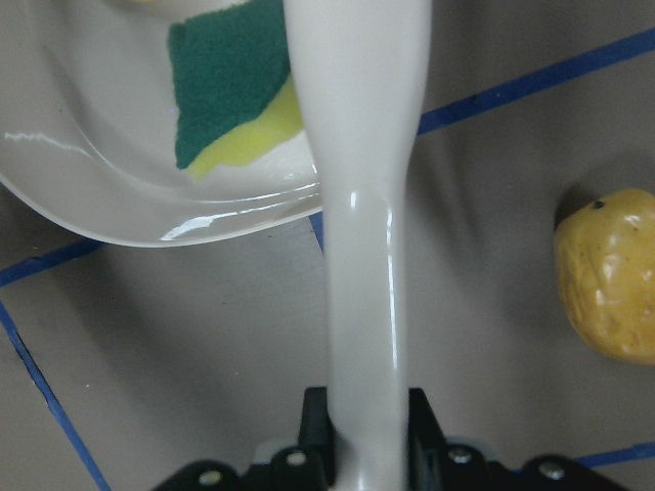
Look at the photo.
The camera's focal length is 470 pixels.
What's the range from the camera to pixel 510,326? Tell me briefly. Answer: That's 11.0 inches.
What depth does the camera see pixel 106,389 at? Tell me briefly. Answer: Maybe 13.3 inches.
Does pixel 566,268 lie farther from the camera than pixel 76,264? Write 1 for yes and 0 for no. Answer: 0
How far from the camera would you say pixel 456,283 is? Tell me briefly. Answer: It's 10.9 inches away.
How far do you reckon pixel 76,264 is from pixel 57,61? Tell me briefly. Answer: 5.0 inches
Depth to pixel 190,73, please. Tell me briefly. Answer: Depth: 9.9 inches.
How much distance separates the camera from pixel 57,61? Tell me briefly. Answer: Depth: 10.3 inches.
